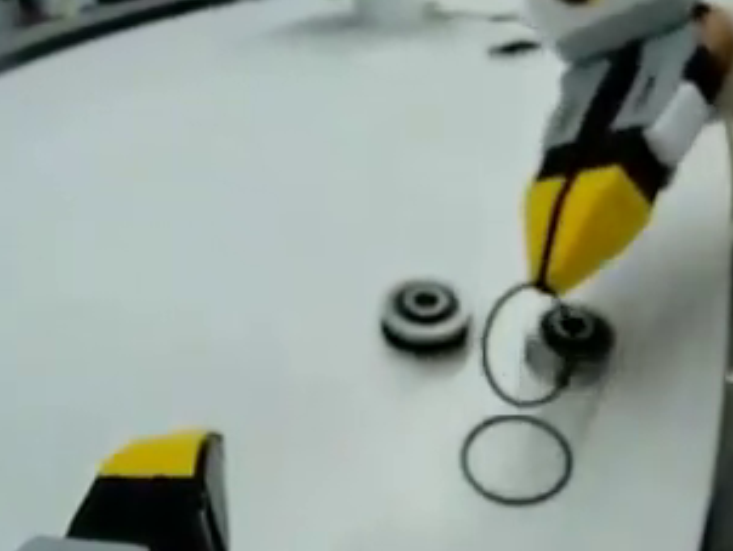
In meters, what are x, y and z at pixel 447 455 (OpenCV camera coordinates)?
(0.029, 0.072, 0.196)

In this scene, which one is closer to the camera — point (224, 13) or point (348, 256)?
point (348, 256)

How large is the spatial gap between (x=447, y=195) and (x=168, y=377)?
224 mm

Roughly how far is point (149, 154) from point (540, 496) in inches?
16.52

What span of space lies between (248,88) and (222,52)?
9.35 inches

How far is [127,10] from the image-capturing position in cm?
189.1

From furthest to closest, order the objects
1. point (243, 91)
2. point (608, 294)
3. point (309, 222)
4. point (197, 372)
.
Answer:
point (243, 91) → point (309, 222) → point (608, 294) → point (197, 372)

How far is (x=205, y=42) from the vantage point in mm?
827

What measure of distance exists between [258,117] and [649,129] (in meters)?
0.41

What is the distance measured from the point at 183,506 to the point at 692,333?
24.9 cm

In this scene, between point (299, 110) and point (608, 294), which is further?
point (299, 110)

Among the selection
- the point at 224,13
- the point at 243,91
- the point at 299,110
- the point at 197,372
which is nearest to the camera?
the point at 197,372

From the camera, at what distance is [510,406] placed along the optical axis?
0.21m

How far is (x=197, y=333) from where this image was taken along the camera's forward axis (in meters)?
0.26

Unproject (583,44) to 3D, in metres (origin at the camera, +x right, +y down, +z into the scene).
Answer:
(0.101, -0.110, 0.212)

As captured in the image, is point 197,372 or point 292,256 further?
point 292,256

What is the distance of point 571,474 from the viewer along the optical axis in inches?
7.15

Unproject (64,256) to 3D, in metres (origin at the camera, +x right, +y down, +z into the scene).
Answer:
(-0.214, -0.004, 0.318)

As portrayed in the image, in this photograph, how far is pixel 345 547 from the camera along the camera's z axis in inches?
6.62

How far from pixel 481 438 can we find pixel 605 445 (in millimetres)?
51

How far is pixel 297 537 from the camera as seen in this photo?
0.17 metres

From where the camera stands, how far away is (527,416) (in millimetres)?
207

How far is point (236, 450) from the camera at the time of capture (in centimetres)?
20.3
